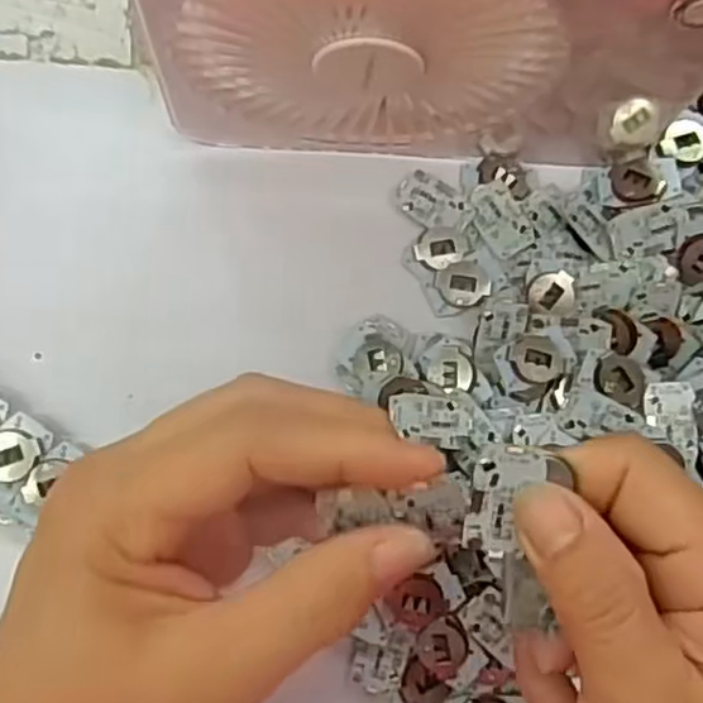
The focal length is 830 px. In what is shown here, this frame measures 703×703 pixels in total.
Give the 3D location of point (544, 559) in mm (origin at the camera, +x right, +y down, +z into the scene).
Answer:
(47, 51, 198)

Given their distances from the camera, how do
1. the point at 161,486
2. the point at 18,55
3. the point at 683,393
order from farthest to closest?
the point at 18,55 > the point at 683,393 > the point at 161,486

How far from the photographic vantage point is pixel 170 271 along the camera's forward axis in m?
0.313

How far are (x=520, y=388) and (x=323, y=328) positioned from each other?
7.7 centimetres

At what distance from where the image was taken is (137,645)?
0.603ft

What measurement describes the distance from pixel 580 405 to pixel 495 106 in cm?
10.9

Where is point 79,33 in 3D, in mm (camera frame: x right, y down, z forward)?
(-105, -123, 325)

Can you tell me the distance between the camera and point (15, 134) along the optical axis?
319 millimetres

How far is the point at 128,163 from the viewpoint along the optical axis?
1.036 ft

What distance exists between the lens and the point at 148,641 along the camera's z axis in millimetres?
184

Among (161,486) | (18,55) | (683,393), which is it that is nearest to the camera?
(161,486)

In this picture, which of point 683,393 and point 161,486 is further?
point 683,393

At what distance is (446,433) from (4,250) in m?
0.176

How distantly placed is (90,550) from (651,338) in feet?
0.676

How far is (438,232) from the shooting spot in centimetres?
31.7

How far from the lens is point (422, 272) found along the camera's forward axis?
0.317m

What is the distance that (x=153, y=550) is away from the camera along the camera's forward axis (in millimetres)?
187

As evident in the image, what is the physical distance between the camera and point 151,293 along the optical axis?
312 mm

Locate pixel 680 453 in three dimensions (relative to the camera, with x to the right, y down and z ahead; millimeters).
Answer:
(116, 36, 286)

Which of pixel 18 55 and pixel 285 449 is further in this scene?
pixel 18 55

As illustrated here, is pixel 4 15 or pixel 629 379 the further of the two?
pixel 4 15

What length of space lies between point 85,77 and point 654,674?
282 mm
